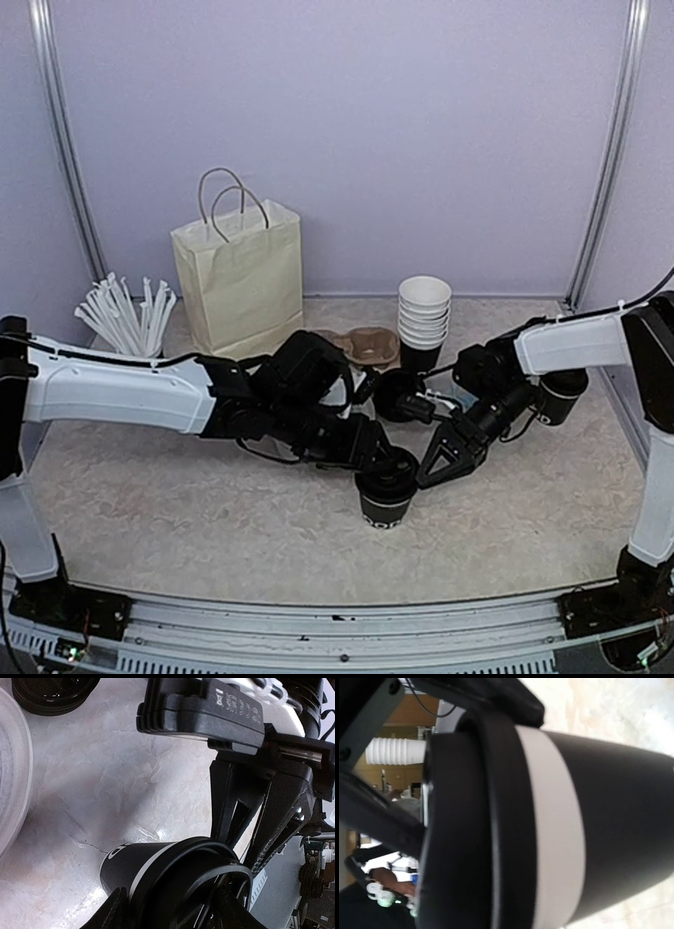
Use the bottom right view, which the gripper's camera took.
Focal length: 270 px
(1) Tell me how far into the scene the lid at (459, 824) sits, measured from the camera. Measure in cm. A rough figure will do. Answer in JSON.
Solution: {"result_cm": 6}
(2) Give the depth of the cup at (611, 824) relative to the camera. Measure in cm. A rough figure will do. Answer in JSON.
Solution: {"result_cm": 7}
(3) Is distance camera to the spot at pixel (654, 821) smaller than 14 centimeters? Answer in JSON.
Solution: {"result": true}
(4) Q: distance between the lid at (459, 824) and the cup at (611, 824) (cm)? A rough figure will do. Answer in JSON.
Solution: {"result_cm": 4}
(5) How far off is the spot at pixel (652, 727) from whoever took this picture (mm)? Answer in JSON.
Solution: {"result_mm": 142}
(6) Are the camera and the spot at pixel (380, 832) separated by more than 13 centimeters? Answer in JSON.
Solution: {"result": false}
